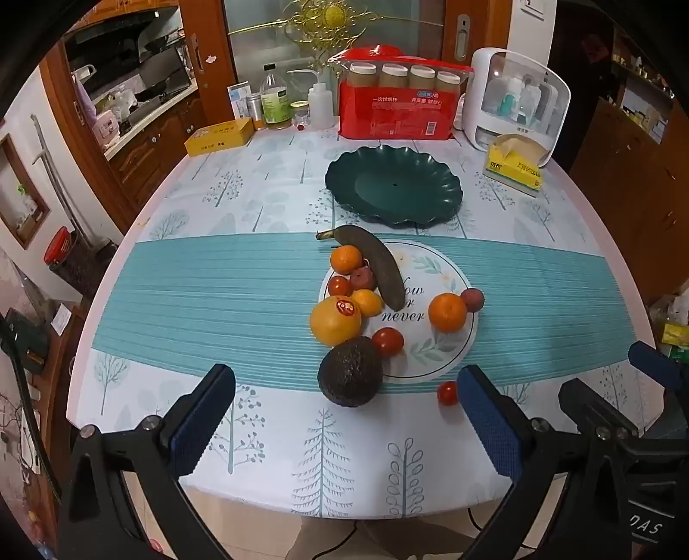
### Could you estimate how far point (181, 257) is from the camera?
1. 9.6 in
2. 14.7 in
2

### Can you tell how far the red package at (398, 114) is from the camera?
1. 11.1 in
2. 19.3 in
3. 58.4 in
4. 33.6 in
2

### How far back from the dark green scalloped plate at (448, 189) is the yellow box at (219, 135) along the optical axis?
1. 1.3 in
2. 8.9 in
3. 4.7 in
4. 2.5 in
3

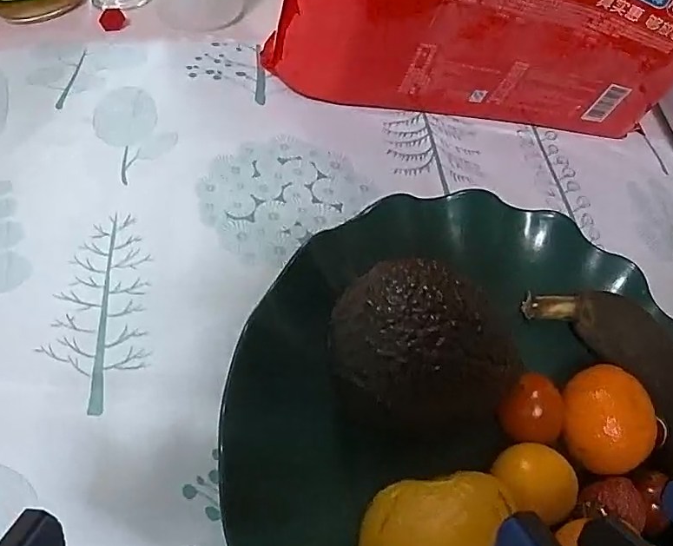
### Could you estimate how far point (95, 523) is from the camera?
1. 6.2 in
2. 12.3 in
1

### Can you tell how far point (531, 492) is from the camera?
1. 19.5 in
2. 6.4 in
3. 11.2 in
2

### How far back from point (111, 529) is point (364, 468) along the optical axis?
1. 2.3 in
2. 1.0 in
2

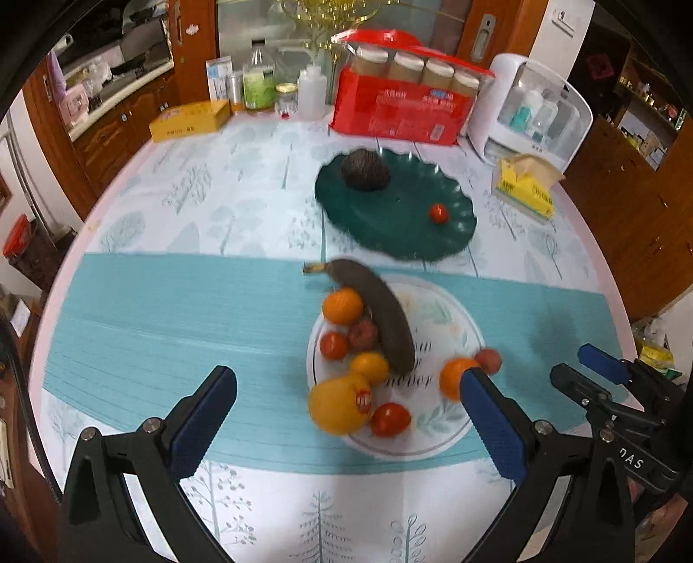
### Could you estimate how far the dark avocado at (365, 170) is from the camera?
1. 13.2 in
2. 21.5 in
1

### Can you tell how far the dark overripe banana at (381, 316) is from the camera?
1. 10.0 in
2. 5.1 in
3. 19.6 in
1

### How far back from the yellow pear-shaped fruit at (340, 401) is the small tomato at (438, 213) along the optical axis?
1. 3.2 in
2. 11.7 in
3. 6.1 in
3

